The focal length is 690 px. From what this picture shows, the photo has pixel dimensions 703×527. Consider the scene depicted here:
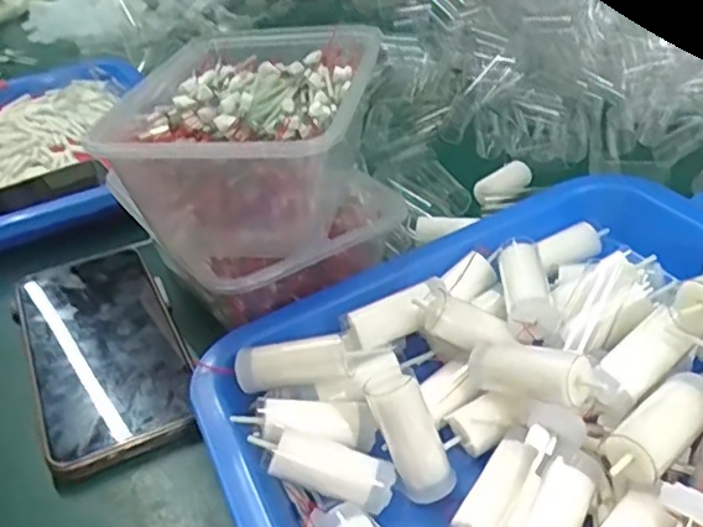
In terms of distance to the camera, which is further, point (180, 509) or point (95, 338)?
point (95, 338)

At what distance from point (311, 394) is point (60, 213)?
263 millimetres

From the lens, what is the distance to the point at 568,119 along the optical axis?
56.6cm

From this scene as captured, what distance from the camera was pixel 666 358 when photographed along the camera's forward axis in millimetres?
272

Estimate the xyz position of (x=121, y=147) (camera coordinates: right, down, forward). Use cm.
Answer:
(-10.2, -5.2, 31.0)

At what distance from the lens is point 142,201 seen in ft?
1.11

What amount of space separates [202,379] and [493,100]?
1.256 feet

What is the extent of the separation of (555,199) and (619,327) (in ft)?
0.34

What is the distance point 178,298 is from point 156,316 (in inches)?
1.58

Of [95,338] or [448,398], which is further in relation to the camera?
[95,338]

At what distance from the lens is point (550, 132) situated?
1.800 feet

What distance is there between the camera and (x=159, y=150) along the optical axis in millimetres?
327

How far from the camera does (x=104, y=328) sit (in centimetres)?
38.2

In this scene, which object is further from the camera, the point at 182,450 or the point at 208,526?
the point at 182,450

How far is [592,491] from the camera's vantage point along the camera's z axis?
0.820 feet

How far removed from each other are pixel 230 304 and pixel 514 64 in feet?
1.20

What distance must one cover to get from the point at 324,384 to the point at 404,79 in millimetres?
410

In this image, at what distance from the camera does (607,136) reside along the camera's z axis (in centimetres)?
53.5

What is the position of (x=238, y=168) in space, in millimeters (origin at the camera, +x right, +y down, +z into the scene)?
(-56, -47, 344)

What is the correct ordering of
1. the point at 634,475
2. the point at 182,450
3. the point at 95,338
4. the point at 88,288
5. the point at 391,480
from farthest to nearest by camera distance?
the point at 88,288, the point at 95,338, the point at 182,450, the point at 391,480, the point at 634,475

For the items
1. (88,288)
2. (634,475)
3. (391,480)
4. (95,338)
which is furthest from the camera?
(88,288)

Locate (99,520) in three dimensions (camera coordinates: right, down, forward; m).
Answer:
(-0.109, 0.111, 0.299)

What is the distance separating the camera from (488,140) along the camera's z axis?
55.4 centimetres
